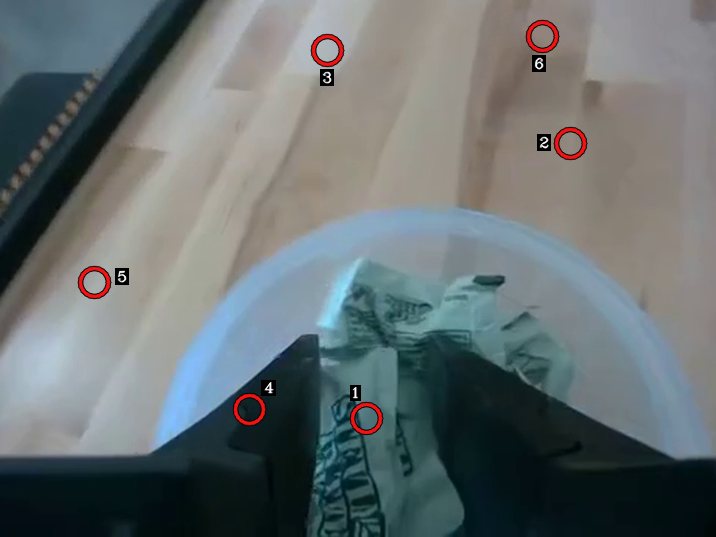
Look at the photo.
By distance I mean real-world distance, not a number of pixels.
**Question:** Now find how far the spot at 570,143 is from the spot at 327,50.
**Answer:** 160 mm

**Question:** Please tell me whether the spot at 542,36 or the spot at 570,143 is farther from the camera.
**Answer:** the spot at 542,36

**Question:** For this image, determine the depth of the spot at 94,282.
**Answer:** 244 mm

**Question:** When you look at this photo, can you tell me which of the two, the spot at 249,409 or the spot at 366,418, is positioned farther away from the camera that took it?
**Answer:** the spot at 366,418

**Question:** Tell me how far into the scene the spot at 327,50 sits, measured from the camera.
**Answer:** 302 mm

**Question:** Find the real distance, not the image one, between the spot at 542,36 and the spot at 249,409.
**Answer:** 272 mm

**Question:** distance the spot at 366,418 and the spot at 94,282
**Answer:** 206 mm

